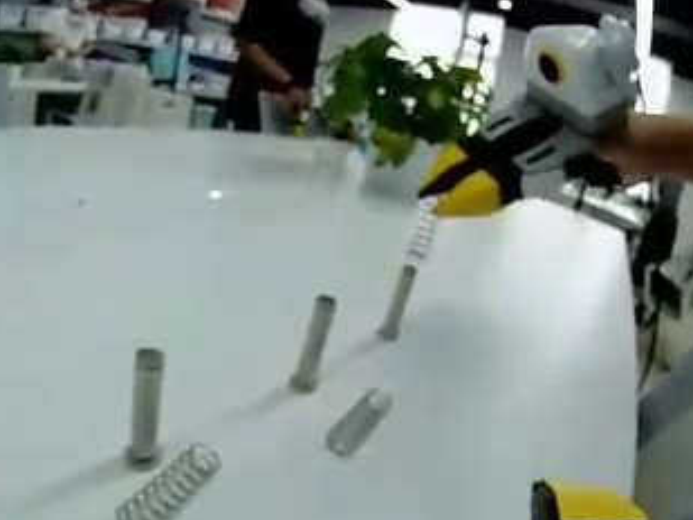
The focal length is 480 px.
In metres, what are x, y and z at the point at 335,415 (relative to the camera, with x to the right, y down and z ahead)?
(-0.005, 0.088, 0.261)

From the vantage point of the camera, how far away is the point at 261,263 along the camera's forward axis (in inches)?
17.65

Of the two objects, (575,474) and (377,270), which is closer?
(575,474)

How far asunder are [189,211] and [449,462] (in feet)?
1.411

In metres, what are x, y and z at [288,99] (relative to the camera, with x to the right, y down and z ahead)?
(-0.185, -0.541, 1.531)

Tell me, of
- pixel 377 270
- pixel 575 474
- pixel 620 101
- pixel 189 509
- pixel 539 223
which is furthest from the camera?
pixel 539 223

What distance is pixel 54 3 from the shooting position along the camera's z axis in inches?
144.01

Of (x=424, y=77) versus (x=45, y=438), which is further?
(x=424, y=77)

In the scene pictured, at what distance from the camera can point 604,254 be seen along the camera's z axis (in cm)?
103.3

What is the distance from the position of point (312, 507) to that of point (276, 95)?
152.6cm

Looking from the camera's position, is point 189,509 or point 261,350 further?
point 261,350

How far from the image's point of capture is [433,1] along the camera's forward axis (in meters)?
4.854

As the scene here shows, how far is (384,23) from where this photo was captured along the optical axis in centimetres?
508.9

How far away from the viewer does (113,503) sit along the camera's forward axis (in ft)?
0.518

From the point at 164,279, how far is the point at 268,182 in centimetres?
48.0

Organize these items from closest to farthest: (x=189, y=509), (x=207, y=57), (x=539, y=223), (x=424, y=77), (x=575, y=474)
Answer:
(x=189, y=509) → (x=575, y=474) → (x=424, y=77) → (x=539, y=223) → (x=207, y=57)

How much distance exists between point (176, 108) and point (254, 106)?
1.779 metres

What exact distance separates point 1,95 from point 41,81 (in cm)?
207.8

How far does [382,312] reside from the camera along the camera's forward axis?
409 mm

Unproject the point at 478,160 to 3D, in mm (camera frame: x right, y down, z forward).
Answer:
(99, -73, 338)

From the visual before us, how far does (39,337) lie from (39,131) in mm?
879

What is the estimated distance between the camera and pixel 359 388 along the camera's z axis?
0.958ft

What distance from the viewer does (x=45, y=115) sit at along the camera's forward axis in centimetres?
243.6
